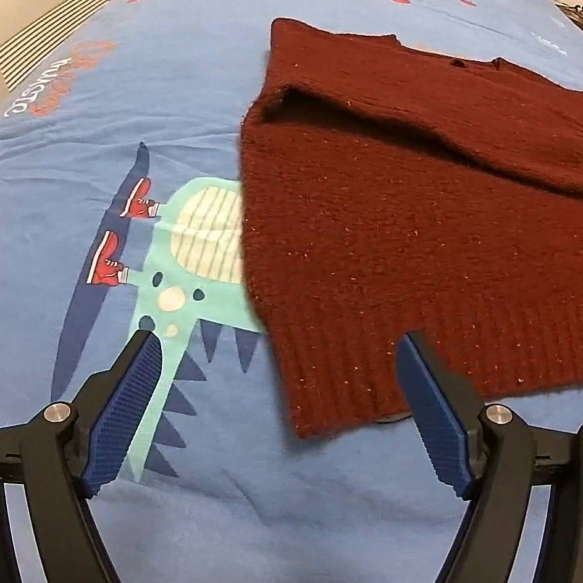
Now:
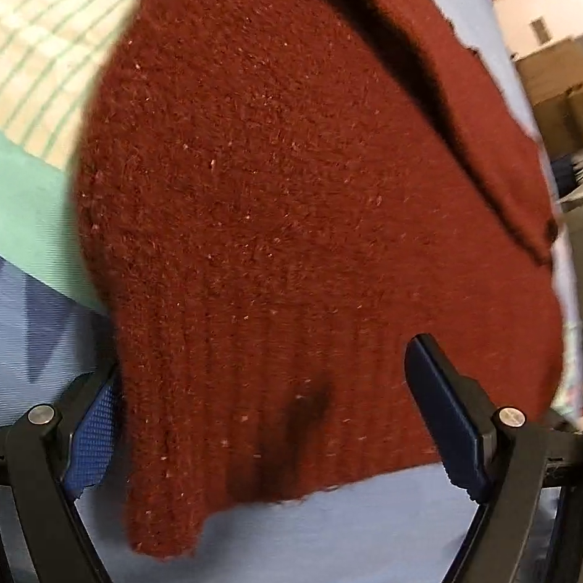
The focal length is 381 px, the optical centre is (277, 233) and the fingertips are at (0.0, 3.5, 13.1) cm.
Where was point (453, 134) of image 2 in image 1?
[472, 157]
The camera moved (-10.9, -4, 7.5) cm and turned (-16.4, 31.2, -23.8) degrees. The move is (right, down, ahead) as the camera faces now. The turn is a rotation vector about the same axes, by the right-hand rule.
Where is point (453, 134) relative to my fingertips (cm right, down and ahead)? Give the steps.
Same point in image 1: (472, 157)
Lens distortion: large, but it has little effect on this depth
Without the rotation = (472, 157) rotated by (16.4, -31.2, 23.8) degrees = (294, 95)
Parallax in x = 294 - 453 = -159 px
Pixels from centre = 294 - 277 = 17 px
Depth = (focal length × move right - pixels from centre × move ahead) / parallax = (381 × (-10.9) - 17 × 7.5) / (-159) = (-4152.9 - 127.5) / (-159) = -4280.4 / (-159) = 26.9 cm
Right of the camera ≈ 13.8 cm
Down from the camera ≈ -7.7 cm
Offset = (right, down, depth) - fingertips = (13.8, -7.7, 26.9) - (0.0, 3.5, 13.1) = (13.8, -11.2, 13.8) cm
Is that point where the fingertips would close? no
